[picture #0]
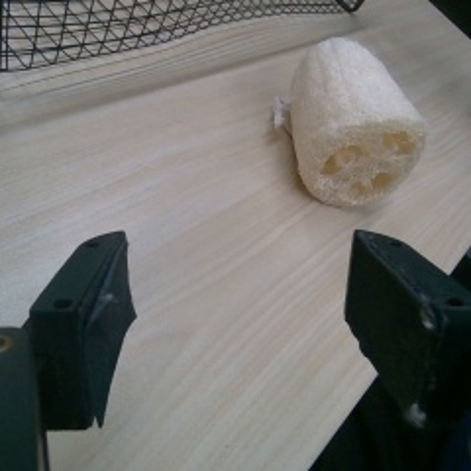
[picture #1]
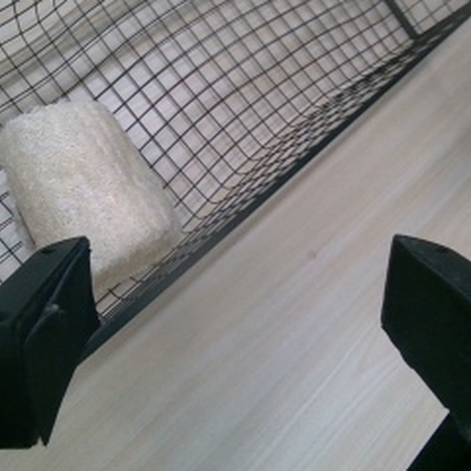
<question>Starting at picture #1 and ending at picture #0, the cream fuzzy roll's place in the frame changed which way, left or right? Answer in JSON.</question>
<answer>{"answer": "right"}</answer>
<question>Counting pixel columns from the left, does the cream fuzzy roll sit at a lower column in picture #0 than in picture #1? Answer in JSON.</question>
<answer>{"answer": "no"}</answer>
